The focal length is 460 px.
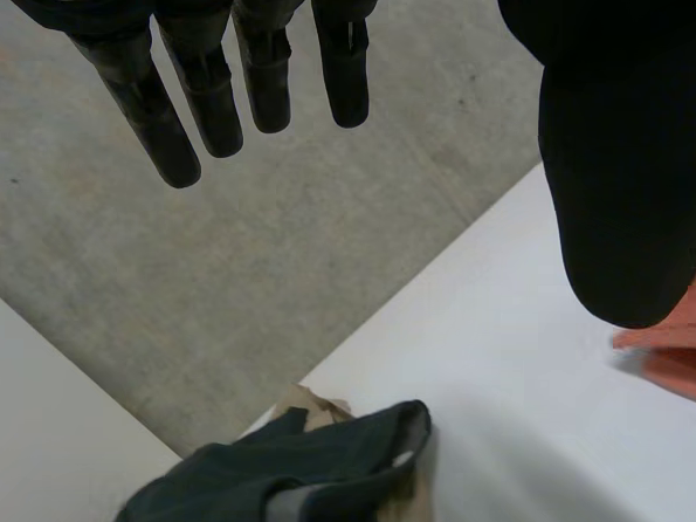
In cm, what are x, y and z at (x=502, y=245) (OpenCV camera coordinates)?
(18.8, -1.9, 55.9)

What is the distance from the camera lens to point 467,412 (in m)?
0.352

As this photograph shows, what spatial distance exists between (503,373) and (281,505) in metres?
0.203

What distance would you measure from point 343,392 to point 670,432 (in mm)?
364

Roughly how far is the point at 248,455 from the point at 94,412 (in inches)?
13.37

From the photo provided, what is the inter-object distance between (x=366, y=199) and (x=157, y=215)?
0.297 m

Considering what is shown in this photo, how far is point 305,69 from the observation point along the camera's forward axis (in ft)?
2.124

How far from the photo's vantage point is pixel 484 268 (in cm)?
54.1

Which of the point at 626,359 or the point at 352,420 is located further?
the point at 352,420

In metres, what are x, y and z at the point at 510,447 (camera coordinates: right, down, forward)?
(0.106, 0.122, 0.295)

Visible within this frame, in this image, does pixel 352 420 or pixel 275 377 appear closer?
pixel 352 420

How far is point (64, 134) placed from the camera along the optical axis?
0.605 meters

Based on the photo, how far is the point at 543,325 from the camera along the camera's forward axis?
373 millimetres

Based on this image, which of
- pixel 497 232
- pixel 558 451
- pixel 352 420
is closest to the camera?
pixel 558 451

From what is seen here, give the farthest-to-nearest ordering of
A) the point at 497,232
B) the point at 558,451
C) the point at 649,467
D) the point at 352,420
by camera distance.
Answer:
the point at 497,232, the point at 352,420, the point at 558,451, the point at 649,467

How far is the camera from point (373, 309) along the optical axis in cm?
70.4

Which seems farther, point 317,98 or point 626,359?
point 317,98

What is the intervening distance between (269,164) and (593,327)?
47.3 centimetres

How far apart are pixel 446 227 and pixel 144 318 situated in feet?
1.523

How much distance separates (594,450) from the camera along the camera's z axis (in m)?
0.252

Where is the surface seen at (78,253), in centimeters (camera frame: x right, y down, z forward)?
(-36.7, -1.0, 62.6)

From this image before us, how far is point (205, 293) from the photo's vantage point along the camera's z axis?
660mm

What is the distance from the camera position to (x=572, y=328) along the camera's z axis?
0.345m
